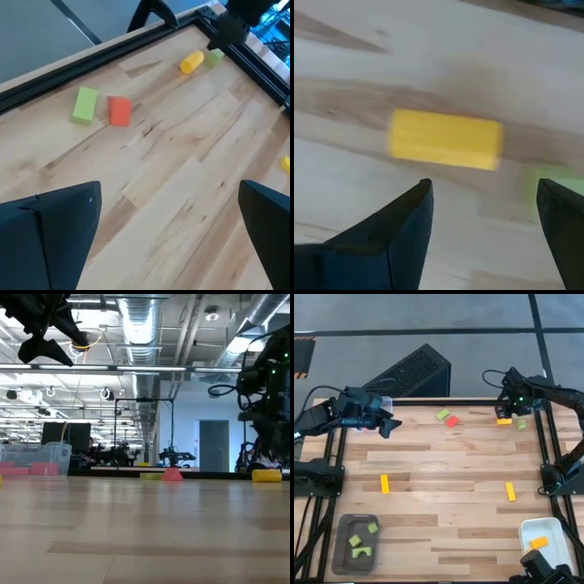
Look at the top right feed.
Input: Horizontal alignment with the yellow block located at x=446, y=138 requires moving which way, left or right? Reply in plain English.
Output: The answer is left.
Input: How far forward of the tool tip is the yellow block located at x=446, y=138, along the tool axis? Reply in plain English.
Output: About 39 mm along the axis.
